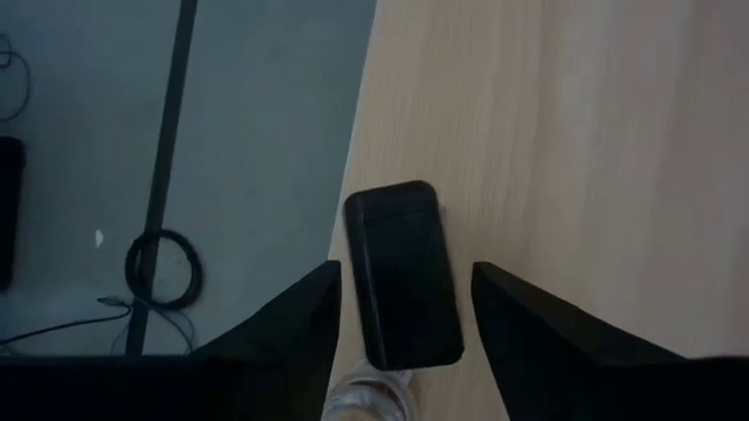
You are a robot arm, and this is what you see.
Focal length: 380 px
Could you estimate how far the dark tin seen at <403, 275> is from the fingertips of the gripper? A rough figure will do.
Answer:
around 3 mm
